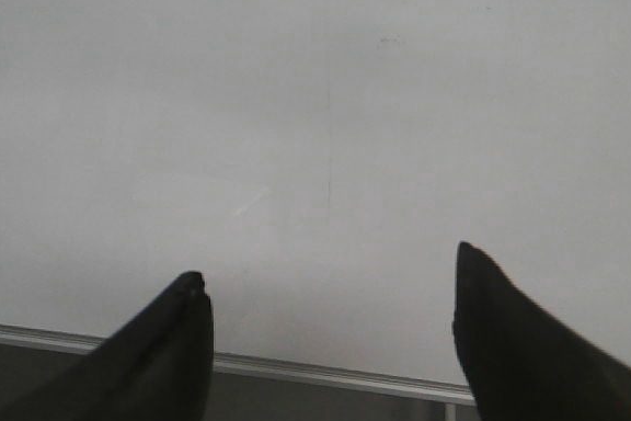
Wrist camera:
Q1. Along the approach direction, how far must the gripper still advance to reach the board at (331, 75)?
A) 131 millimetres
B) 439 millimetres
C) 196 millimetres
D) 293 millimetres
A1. C)

